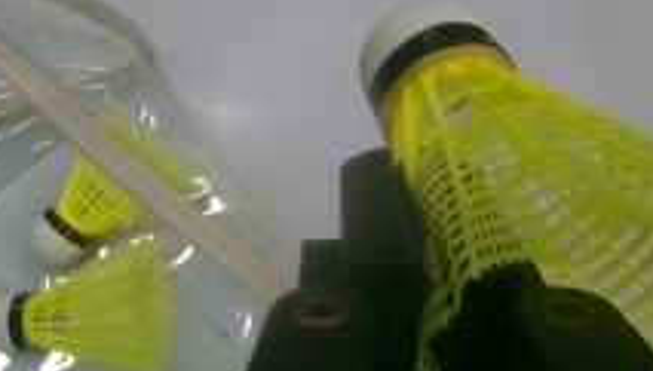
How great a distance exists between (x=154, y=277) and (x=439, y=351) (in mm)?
259

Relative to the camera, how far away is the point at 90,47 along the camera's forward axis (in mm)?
361

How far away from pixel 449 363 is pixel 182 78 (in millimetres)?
320

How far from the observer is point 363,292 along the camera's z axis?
82 mm

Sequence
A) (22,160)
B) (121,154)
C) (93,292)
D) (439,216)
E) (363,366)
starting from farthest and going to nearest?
(22,160), (93,292), (121,154), (439,216), (363,366)

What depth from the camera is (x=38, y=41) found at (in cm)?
35.5

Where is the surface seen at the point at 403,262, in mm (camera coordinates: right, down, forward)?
(9, 9, 81)

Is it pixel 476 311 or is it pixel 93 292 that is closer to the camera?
pixel 476 311

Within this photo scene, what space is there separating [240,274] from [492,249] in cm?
8.0

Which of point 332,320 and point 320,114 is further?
point 320,114

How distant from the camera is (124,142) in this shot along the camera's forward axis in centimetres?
32.6

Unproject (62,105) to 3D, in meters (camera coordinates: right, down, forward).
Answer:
(-0.063, -0.019, 0.160)

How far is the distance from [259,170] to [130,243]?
82mm

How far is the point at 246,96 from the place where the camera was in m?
0.38

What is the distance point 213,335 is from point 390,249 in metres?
0.27

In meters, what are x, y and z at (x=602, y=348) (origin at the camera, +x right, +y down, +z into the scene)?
(0.028, 0.016, 0.067)

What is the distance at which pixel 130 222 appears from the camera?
32.4cm

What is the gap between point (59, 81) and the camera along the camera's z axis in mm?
348

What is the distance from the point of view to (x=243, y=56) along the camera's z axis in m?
0.39

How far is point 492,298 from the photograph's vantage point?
0.264 feet

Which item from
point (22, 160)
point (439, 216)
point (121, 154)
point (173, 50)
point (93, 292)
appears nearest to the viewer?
point (439, 216)

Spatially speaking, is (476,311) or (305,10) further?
(305,10)
